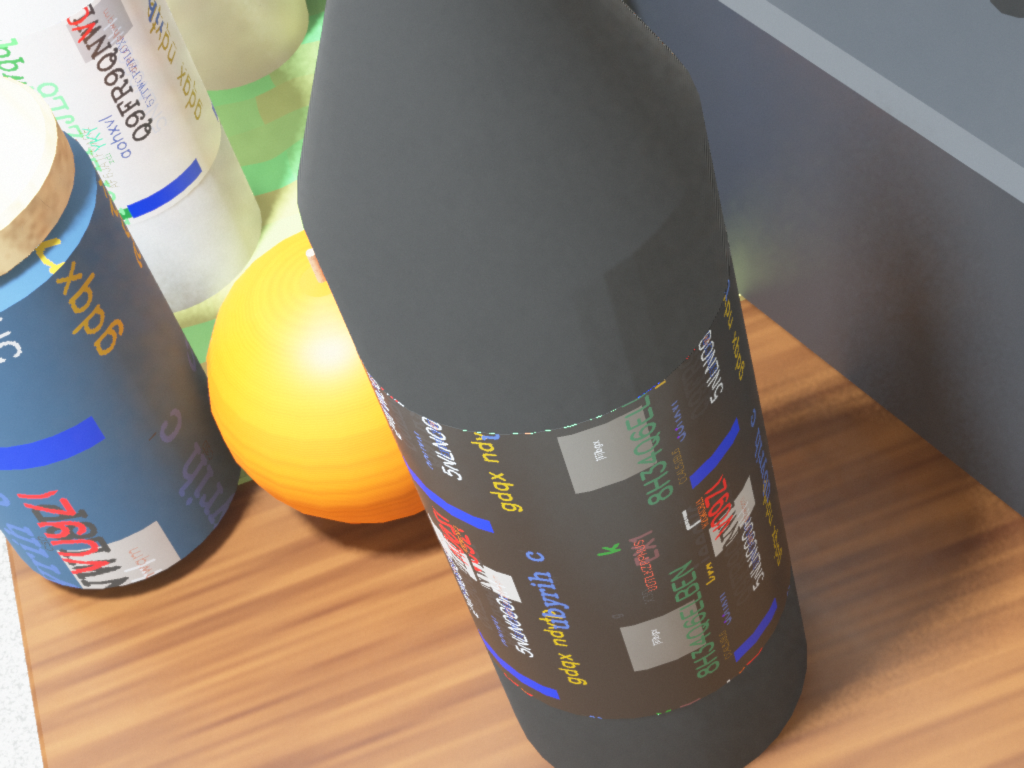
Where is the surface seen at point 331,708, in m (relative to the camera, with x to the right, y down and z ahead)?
(-0.047, 0.084, 0.529)

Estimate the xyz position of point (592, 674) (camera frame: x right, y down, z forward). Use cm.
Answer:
(1.8, 6.3, 44.9)

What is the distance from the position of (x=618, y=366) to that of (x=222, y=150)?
0.268 metres

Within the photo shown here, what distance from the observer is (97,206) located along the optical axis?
488 mm

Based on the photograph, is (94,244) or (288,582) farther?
(288,582)

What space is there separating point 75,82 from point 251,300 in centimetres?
8.4

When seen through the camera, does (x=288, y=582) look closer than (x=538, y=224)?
No

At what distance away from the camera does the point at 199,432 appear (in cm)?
54.5

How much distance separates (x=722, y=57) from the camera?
49.7 cm

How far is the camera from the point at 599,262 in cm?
35.0

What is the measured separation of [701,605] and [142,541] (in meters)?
0.176

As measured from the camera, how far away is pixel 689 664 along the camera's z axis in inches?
17.72

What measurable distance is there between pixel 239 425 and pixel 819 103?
0.166 meters

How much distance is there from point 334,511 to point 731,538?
13.4cm

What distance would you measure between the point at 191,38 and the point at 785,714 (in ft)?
0.996

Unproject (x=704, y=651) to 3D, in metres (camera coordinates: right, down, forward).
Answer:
(0.042, 0.059, 0.449)

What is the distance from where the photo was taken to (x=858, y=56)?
2.048ft

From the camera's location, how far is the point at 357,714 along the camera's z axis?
52.6 cm

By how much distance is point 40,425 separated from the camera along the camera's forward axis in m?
0.502

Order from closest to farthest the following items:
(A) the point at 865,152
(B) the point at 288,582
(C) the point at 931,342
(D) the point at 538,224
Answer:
(D) the point at 538,224 < (A) the point at 865,152 < (C) the point at 931,342 < (B) the point at 288,582

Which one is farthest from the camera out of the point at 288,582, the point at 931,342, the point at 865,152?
the point at 288,582

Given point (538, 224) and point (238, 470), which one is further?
point (238, 470)

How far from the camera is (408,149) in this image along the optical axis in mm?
339
